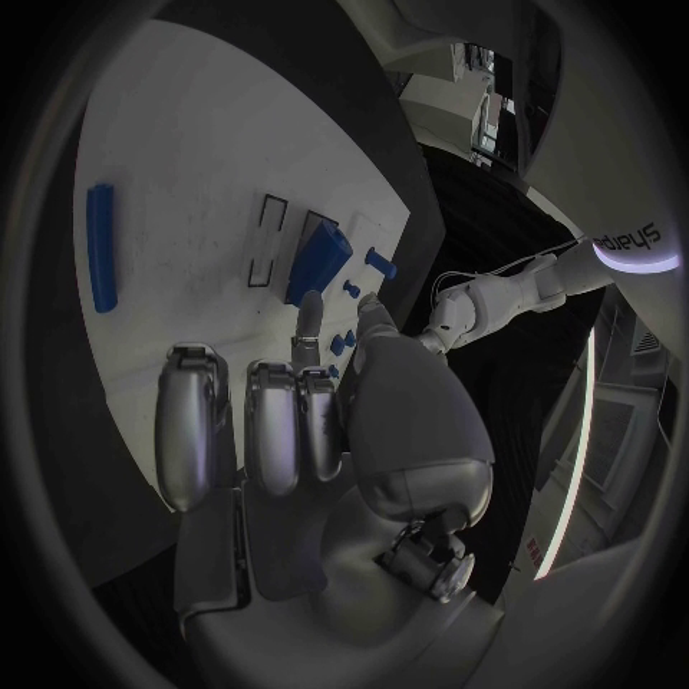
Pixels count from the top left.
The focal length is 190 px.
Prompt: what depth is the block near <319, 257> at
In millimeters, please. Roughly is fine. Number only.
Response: 145

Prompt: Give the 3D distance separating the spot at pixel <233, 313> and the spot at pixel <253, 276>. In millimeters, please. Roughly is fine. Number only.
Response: 33

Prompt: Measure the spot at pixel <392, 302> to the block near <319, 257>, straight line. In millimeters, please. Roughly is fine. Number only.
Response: 352

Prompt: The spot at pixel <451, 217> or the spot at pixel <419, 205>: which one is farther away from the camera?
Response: spot at pixel <451, 217>

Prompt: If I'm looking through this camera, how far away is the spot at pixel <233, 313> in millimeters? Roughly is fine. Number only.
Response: 144

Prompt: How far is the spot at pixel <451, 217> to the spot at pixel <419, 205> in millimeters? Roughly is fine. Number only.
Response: 1110

